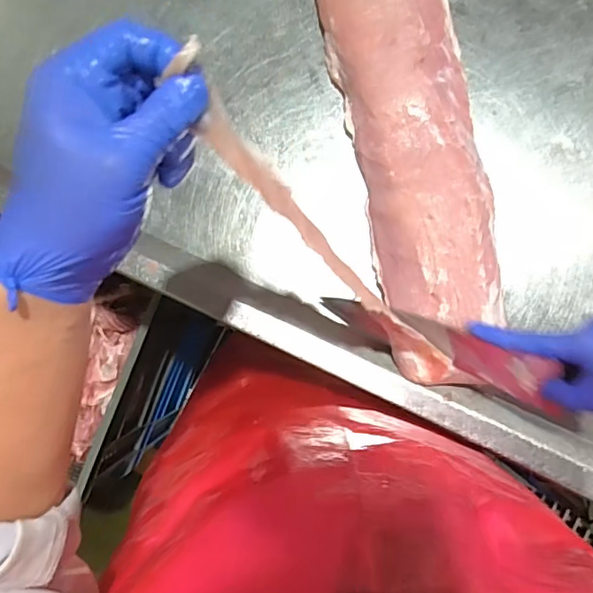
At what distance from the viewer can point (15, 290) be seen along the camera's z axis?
238 mm

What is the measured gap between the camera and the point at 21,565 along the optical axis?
26.5 cm

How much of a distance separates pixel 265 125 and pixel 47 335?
1.242ft

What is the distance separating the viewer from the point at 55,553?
0.933ft

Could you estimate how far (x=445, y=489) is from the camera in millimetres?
313

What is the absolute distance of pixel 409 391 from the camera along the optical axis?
51.0 centimetres

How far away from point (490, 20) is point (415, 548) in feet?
1.768

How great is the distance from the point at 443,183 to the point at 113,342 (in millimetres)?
715

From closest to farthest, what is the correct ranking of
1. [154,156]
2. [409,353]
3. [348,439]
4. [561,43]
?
[154,156]
[348,439]
[409,353]
[561,43]

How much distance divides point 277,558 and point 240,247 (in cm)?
35.8

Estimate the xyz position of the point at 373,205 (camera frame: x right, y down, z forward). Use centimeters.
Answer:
(8.0, -9.4, 52.9)

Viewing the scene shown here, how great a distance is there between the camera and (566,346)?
408 mm

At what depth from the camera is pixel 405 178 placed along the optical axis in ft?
1.653

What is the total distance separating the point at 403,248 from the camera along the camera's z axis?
50.0 cm

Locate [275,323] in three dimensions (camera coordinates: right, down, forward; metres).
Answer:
(-0.021, 0.028, 0.528)

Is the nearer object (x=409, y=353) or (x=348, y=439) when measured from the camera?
(x=348, y=439)

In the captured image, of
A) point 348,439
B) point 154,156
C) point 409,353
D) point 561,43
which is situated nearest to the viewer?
point 154,156

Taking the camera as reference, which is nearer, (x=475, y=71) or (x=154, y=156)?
(x=154, y=156)

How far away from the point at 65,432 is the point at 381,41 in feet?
1.503

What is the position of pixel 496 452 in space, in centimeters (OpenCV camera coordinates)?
(19.2, 15.1, 49.5)

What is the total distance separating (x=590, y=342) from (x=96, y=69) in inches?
15.04

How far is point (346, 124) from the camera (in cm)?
55.0
